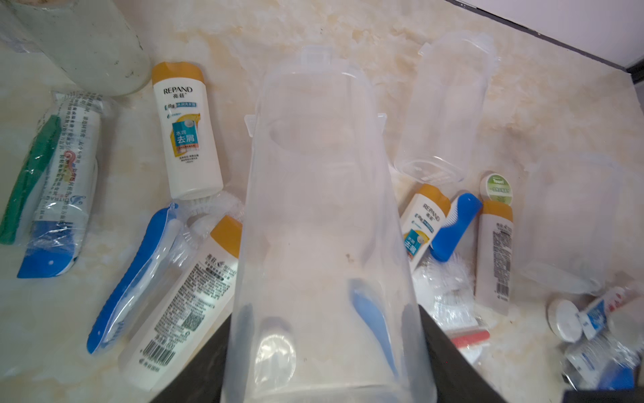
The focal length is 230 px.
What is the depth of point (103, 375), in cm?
16.8
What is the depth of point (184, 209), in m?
0.202
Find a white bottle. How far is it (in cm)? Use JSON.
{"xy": [195, 181], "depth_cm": 19.0}
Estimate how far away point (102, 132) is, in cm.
19.8
